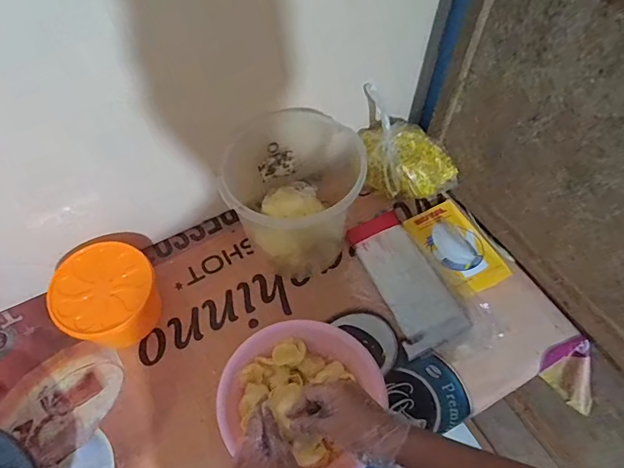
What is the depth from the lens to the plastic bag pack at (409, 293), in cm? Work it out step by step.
Edges: (375, 216), (442, 344)
Actual size across the view ≈ 28.8 cm
Size in pixels = √((442 - 375)² + (344 - 216)²) = 144 px
Focal length ≈ 430 px
Distance = focal length × actual size / size in pixels = 430 × 28.8 / 144 = 86.0 cm
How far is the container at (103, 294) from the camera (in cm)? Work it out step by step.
Edges: (45, 299), (161, 299)
Actual size across the view ≈ 22.9 cm
Size in pixels = 161 - 45 = 116 px
Distance = focal length × actual size / size in pixels = 430 × 22.9 / 116 = 84.9 cm
